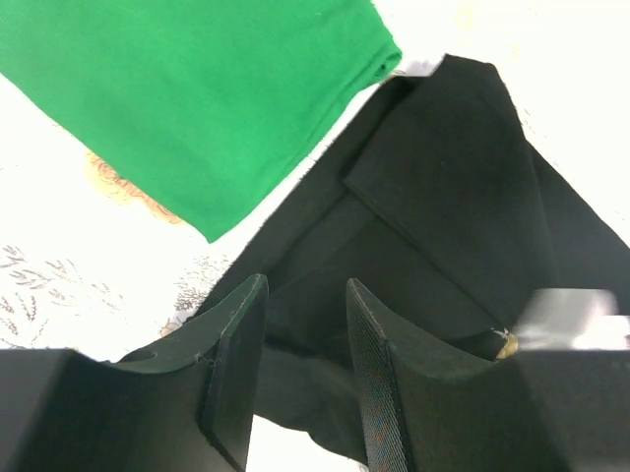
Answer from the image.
<question>How much more must the gripper move forward for its fingers to be level with the green t-shirt at (216, 88)? Give it in centimeters. Number only.</question>
<answer>13.7</answer>
<question>how much to nudge the hand left or right for the green t-shirt at (216, 88)
Give it in centimeters. Number only. Positive means right.</question>
<answer>-5.5</answer>
